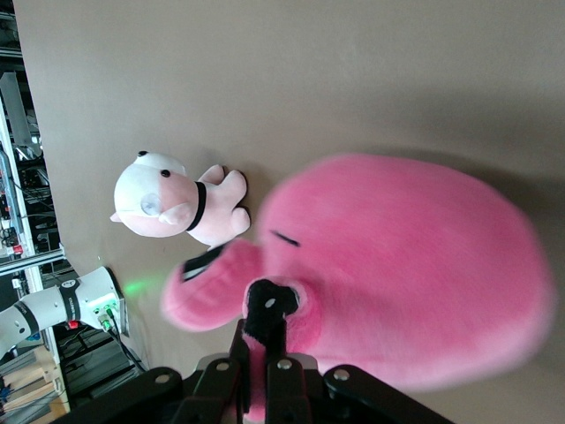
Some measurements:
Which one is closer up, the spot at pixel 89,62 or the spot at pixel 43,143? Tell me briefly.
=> The spot at pixel 89,62, it seems.
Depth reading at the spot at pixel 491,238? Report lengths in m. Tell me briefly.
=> Somewhere near 0.205 metres.
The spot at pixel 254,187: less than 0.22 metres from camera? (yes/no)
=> No
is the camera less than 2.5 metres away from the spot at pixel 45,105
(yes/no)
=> Yes
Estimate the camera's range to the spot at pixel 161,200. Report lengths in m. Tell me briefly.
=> 0.417 metres or so.
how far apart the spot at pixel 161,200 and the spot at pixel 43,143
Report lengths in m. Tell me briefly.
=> Around 1.358 metres, point to point.
